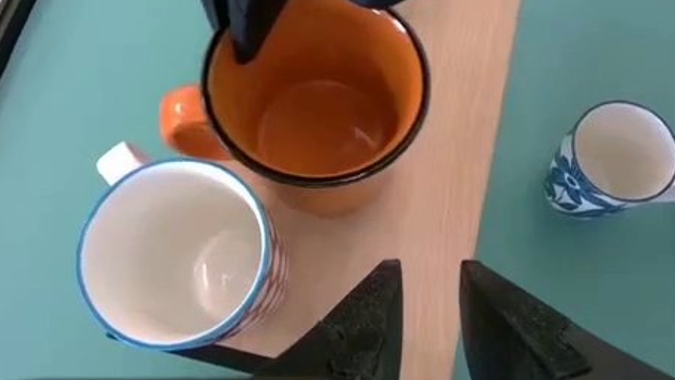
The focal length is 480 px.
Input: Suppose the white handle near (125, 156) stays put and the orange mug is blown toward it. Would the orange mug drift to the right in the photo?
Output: no
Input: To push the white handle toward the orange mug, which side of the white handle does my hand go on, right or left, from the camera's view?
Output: left
